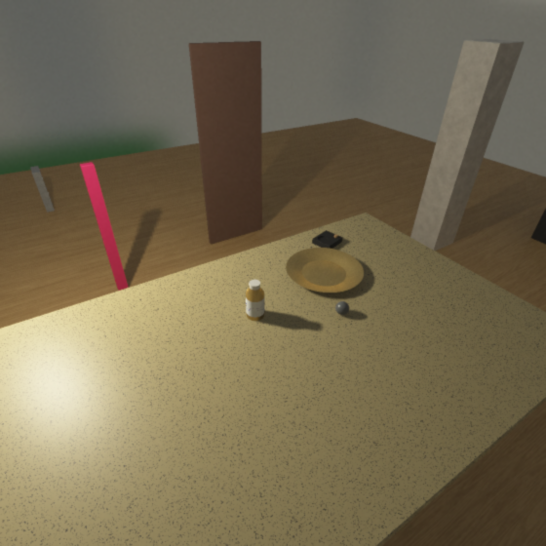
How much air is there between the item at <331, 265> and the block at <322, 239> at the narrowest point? 0.7 inches
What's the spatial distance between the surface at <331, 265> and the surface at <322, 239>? 6.3 inches
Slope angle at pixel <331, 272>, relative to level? 0°
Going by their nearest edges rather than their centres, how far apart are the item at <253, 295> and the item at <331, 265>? 5.9 inches
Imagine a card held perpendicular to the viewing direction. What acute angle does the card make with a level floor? 54°
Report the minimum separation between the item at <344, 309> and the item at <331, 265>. 2.0 inches
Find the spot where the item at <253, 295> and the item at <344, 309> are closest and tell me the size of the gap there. 8.1 inches
